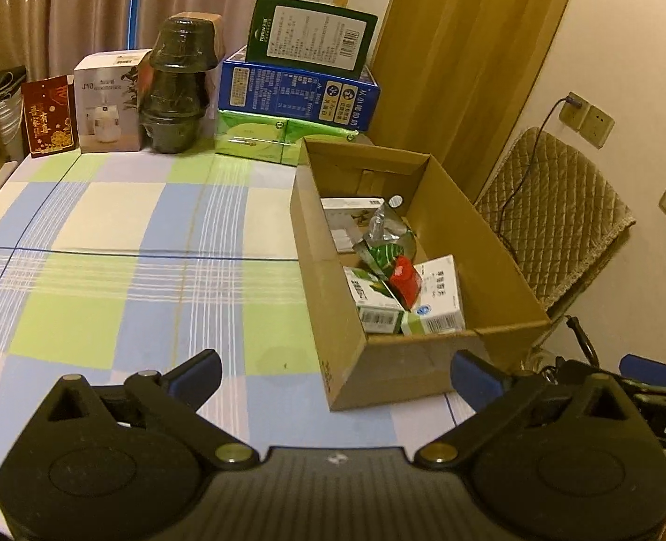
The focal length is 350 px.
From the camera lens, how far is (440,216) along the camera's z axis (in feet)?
1.661

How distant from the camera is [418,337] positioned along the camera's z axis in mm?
258

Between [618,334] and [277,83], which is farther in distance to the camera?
[618,334]

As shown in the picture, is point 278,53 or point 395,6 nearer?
point 278,53

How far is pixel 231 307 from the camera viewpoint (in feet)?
1.311

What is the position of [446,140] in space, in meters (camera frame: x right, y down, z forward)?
(0.319, -0.365, 0.901)

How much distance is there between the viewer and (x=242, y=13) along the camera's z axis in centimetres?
114.8

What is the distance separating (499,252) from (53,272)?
0.568 meters

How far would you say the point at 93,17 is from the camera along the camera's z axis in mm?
927

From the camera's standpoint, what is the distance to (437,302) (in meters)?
0.386

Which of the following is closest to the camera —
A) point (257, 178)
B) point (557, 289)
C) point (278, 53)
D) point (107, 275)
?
point (107, 275)

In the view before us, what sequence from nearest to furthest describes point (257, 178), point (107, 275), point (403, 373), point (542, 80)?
point (403, 373)
point (107, 275)
point (257, 178)
point (542, 80)

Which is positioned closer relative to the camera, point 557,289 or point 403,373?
point 403,373

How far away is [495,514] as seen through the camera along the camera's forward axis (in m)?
0.042

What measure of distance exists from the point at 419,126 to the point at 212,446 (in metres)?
0.930

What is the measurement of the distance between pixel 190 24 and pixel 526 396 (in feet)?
2.064

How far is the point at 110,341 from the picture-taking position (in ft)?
1.056

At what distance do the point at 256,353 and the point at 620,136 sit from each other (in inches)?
34.44

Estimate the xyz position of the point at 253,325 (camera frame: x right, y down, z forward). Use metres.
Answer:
(-0.091, 0.062, 0.390)

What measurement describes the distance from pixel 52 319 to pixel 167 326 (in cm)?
15.3

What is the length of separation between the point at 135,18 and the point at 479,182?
1.509 metres

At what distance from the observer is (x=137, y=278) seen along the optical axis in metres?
0.391

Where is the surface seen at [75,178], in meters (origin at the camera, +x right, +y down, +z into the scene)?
(-0.456, -0.161, 0.483)
